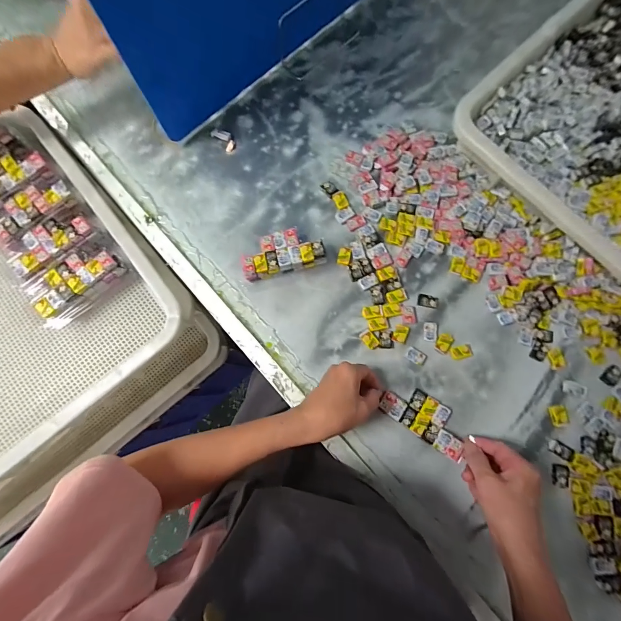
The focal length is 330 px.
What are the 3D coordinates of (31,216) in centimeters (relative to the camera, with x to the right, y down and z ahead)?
(-41.2, -13.9, 48.1)

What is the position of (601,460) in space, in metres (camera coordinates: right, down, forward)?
(0.373, 0.193, 0.417)

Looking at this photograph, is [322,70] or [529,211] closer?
[529,211]

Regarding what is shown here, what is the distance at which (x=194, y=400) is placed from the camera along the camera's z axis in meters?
0.920

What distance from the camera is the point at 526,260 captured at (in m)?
0.469

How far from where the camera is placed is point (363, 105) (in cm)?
54.8

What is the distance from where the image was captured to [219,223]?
50.6 centimetres

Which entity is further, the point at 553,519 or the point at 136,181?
the point at 136,181

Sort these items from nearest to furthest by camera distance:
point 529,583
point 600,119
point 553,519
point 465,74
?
point 529,583 → point 553,519 → point 600,119 → point 465,74

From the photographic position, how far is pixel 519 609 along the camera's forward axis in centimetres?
31.1

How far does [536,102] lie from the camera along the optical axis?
1.615ft

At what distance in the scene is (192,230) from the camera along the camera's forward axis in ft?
1.654

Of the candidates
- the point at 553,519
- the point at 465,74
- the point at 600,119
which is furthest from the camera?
the point at 465,74

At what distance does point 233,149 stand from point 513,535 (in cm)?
61.9

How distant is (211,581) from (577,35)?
0.852 meters

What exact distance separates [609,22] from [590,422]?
633 mm

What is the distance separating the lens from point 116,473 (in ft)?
0.876

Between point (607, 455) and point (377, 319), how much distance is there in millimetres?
341

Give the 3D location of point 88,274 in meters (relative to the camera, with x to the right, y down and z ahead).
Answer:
(-0.314, -0.051, 0.460)

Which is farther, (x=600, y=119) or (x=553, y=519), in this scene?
(x=600, y=119)

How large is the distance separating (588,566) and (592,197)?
0.483 m

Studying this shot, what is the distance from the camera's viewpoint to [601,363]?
0.446 metres

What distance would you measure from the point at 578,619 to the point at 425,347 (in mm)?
376
